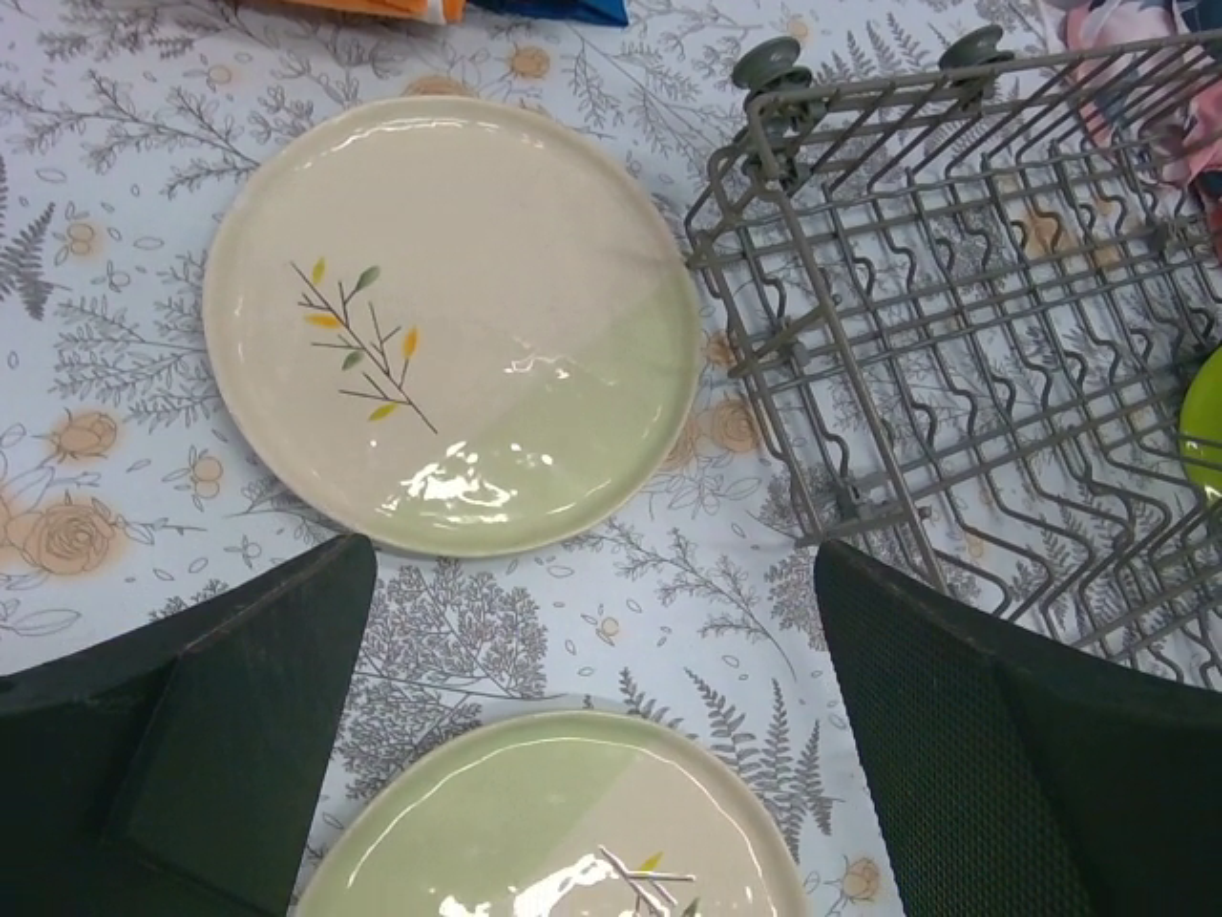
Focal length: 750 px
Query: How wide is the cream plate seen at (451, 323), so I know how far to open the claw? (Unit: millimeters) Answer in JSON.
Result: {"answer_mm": 210}
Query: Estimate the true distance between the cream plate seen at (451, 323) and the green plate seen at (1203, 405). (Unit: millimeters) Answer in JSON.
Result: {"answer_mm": 424}
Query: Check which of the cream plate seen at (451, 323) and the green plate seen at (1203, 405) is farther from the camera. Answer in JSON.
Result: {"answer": "green plate"}
